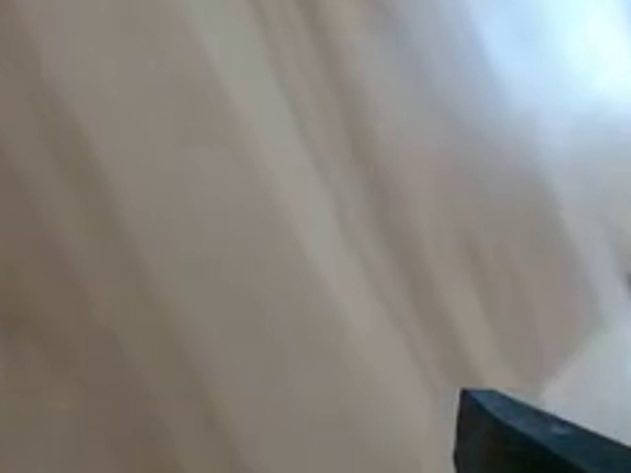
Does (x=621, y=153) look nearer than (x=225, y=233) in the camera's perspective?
No

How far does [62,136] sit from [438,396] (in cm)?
11.2

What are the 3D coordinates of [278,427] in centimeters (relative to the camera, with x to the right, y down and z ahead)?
(-0.9, 4.2, 19.7)

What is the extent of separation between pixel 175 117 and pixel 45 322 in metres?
0.052

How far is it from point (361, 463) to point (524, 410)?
11.2cm

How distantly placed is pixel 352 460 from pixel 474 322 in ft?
0.163

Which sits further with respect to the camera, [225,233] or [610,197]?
[610,197]

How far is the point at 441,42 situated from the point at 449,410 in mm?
91

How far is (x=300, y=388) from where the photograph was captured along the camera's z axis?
201mm

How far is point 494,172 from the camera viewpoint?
9.53 inches

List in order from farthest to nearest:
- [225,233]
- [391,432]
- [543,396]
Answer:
[543,396], [391,432], [225,233]

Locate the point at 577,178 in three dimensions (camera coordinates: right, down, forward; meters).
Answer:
(0.069, -0.015, 0.261)

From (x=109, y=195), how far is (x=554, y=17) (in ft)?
0.470

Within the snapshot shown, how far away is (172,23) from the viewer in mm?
189

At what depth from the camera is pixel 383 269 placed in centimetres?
21.8

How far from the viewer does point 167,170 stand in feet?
0.608

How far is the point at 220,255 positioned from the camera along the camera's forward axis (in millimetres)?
191

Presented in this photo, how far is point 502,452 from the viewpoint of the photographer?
9.9 centimetres

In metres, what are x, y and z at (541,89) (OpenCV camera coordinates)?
(0.058, -0.039, 0.255)

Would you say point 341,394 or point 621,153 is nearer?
point 341,394

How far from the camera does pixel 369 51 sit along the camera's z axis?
221 mm

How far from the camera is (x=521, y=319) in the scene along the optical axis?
0.244 meters

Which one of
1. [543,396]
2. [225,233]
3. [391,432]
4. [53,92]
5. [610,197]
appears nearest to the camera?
[53,92]
